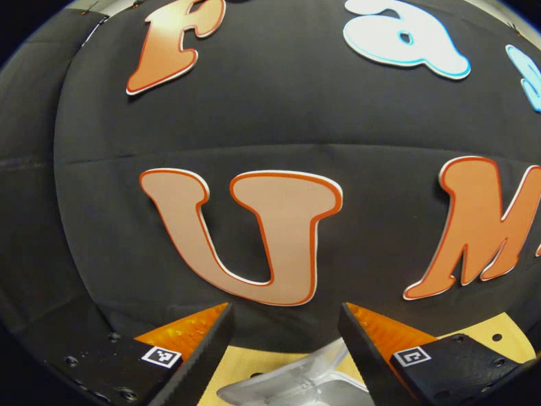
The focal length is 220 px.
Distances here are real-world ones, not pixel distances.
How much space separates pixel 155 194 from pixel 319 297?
0.37 m

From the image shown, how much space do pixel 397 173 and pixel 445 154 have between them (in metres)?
0.09

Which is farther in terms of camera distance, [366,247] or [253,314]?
[253,314]

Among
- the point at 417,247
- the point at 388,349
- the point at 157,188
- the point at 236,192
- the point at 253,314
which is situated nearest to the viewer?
the point at 388,349

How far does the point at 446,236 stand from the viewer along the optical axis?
276mm

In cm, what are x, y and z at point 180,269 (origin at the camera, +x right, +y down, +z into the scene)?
(-19.8, 16.5, 43.1)

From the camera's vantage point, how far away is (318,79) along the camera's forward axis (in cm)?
26.1

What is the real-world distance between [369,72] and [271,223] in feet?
0.94

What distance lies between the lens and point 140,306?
438 millimetres

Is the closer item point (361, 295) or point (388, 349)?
point (388, 349)

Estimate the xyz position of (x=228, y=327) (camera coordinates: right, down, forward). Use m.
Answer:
(-0.030, 0.097, 0.127)

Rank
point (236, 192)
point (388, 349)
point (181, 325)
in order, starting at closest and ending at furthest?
point (388, 349)
point (181, 325)
point (236, 192)

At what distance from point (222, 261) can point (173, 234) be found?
112 millimetres

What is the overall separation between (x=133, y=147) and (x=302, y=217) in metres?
0.34

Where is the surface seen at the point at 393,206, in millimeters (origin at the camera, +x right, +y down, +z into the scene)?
(179, 7, 286)

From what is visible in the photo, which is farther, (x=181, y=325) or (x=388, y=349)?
(x=181, y=325)

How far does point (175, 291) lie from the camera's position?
441 millimetres

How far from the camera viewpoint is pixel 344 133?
274 millimetres

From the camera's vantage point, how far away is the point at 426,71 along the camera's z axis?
220mm

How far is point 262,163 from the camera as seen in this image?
303 millimetres

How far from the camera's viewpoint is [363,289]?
0.34 meters

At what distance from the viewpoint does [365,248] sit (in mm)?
314

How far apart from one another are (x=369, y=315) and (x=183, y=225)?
338 millimetres
